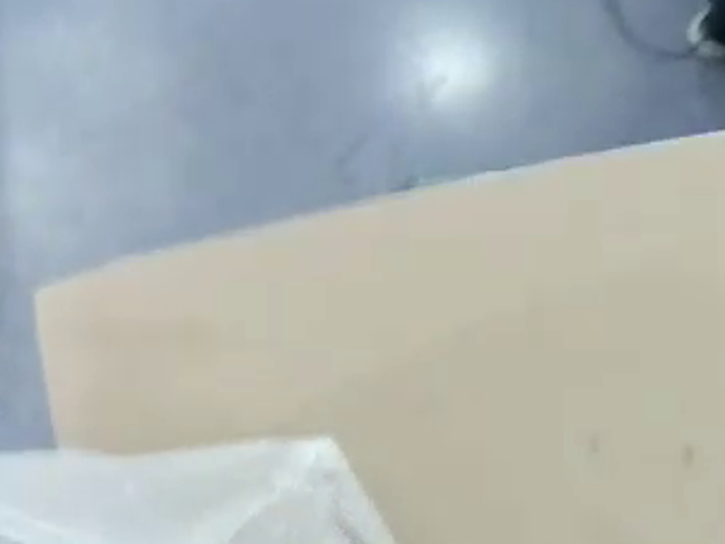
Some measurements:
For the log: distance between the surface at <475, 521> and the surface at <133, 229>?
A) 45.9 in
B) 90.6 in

A

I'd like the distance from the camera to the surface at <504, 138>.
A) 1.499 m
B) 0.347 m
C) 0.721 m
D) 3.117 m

A

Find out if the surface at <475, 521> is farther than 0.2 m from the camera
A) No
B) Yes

B

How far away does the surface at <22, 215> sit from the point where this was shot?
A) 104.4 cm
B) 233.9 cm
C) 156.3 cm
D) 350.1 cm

C

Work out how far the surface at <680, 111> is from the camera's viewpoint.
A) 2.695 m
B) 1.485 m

B

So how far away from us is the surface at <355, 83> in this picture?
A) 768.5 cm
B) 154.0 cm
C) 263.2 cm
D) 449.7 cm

B

